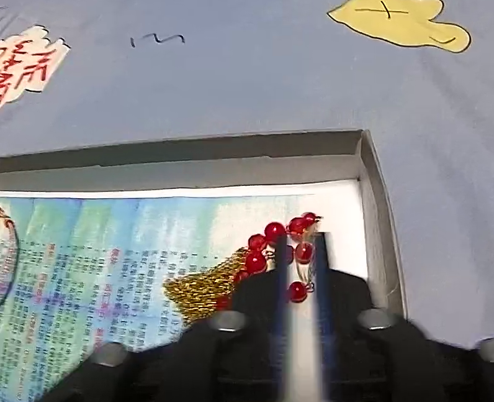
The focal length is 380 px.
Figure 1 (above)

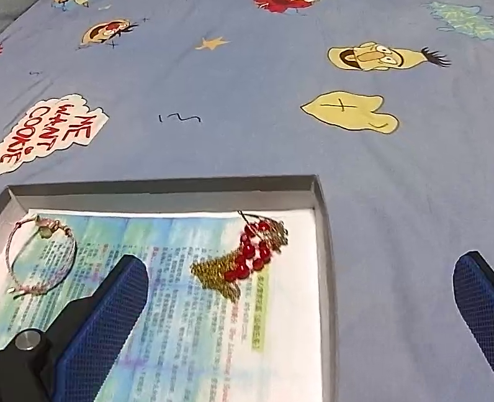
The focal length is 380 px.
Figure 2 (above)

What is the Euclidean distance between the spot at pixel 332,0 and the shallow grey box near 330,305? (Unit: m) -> They're about 0.611 meters apart.
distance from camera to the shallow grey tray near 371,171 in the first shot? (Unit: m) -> Around 0.140 meters.
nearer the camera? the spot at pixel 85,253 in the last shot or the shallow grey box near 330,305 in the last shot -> the shallow grey box near 330,305 in the last shot
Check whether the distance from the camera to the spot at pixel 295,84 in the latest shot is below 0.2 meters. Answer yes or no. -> No.
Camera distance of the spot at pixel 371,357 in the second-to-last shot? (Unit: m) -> 0.074 meters.
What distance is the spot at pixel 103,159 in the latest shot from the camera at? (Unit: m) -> It's about 0.376 meters away.
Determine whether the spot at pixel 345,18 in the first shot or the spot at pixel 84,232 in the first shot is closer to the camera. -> It looks like the spot at pixel 84,232 in the first shot is nearer.
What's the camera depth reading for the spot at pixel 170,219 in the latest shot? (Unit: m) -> Close to 0.305 meters.
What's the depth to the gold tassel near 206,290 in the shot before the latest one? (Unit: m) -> Close to 0.165 meters.
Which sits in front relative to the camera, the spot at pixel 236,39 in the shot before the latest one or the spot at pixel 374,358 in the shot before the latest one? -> That would be the spot at pixel 374,358 in the shot before the latest one.
